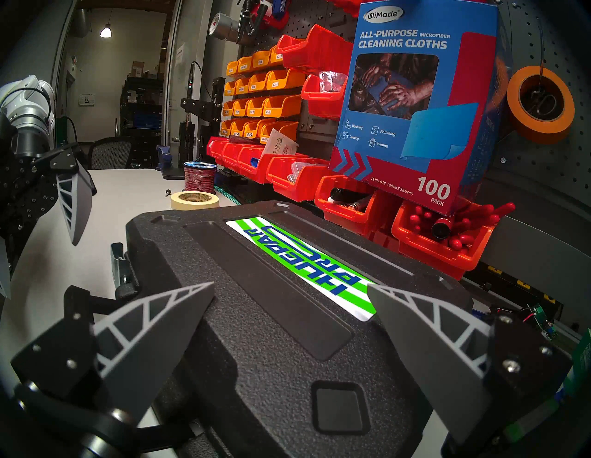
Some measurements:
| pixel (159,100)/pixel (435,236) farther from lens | pixel (159,100) |
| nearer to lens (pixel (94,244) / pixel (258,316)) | pixel (258,316) |
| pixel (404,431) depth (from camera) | 6.4 cm |
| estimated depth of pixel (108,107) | 352.8 cm |
